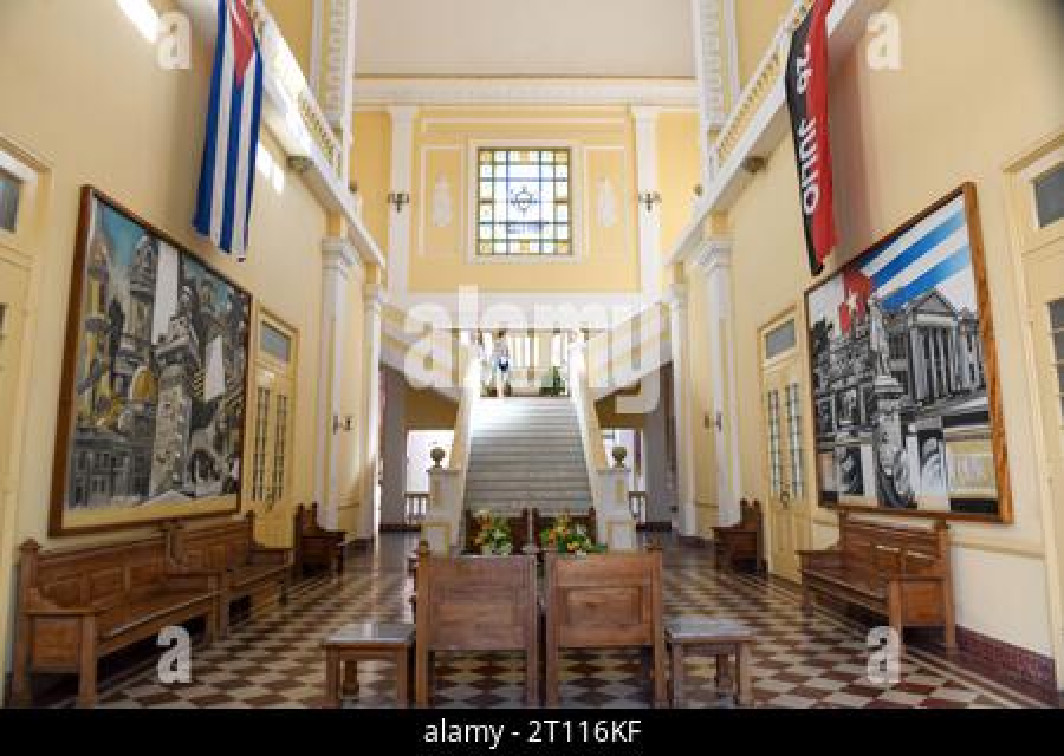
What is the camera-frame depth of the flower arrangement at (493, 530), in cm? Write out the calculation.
Opposite edges: (488, 511), (488, 555)
Real size parallel to the image plane ≈ 29.4 cm
Size in pixels = 555 - 511 = 44 px
Focal length ≈ 710 px
Depth = focal length × real size / size in pixels = 710 × 29.4 / 44 = 474.4 cm
